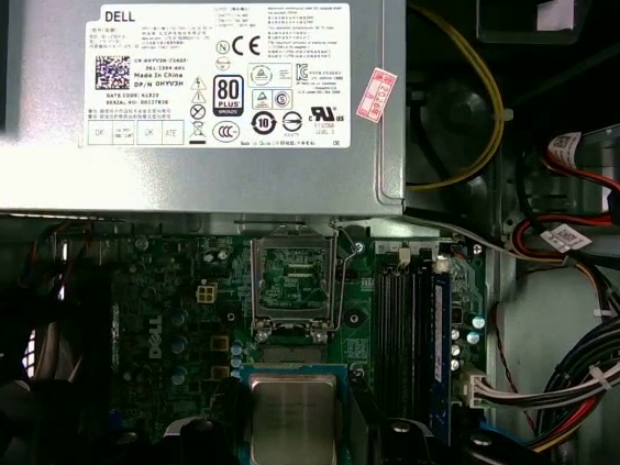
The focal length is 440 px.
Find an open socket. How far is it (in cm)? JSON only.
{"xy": [291, 283], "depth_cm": 26.5}
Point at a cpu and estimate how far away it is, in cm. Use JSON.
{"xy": [294, 420], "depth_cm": 14.5}
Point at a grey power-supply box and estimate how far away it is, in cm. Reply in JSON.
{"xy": [202, 86], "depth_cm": 12.6}
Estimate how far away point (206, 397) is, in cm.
26.5
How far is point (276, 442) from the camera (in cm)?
14.7
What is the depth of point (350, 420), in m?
0.13
